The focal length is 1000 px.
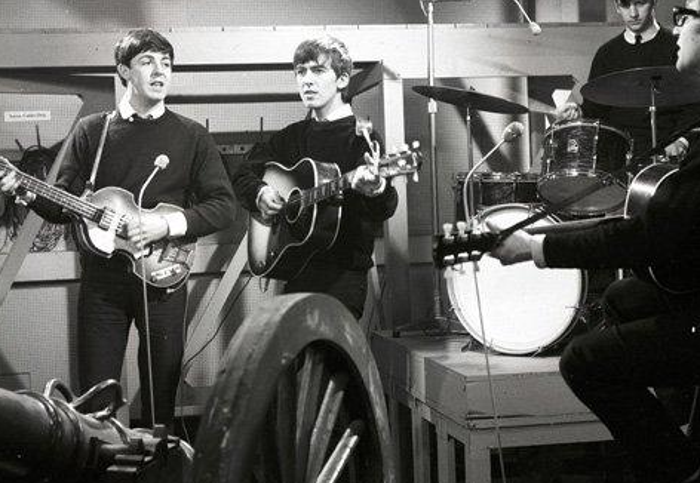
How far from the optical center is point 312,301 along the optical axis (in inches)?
73.9

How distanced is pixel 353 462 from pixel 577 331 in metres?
2.71

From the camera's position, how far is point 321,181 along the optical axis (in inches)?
183

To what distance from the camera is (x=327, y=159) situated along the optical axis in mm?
4757

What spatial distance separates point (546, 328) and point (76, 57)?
2.90 meters

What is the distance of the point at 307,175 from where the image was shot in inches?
186

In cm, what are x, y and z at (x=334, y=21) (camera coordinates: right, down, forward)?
(-11, -155, 705)

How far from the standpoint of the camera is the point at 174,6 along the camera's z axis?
6.81 meters

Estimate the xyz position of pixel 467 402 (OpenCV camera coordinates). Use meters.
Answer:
(0.47, 0.64, 3.95)

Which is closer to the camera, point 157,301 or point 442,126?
point 157,301

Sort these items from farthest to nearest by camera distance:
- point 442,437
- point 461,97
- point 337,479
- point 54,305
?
point 54,305 → point 461,97 → point 442,437 → point 337,479

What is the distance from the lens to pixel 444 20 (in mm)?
7100

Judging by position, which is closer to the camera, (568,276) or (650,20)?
(568,276)

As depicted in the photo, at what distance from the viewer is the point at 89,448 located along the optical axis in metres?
1.93

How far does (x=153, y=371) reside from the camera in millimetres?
4599

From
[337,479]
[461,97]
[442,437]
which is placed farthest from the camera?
[461,97]

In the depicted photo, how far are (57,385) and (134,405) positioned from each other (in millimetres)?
4430

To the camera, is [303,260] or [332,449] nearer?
[332,449]

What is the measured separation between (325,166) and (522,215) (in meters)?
0.94

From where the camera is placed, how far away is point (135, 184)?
474 centimetres

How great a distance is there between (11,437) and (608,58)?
14.8 feet

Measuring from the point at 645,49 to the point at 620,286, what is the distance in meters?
2.67

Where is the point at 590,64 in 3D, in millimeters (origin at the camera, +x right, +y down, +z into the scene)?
(1400, -1029, 5841)
